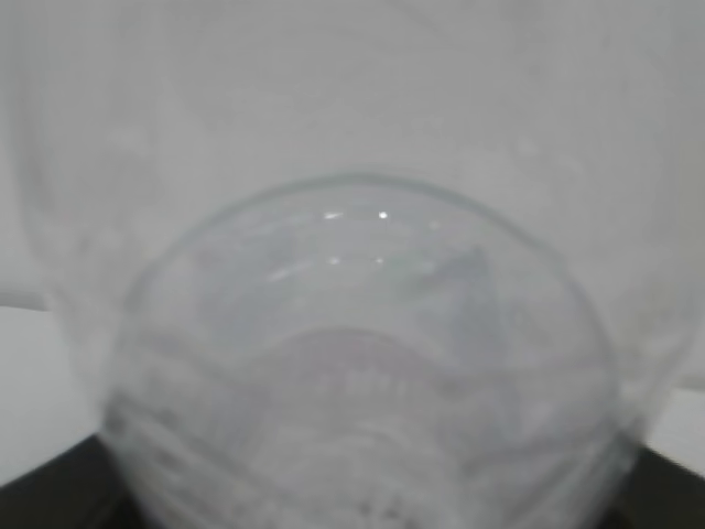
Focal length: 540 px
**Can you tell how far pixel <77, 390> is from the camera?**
41.0 cm.

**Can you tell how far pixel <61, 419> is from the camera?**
38.6 cm.

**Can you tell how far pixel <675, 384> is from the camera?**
40.1 cm.

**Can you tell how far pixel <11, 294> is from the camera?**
51.1 cm.

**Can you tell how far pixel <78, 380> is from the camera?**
41.9 cm.

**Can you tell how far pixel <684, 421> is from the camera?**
36.8 cm.

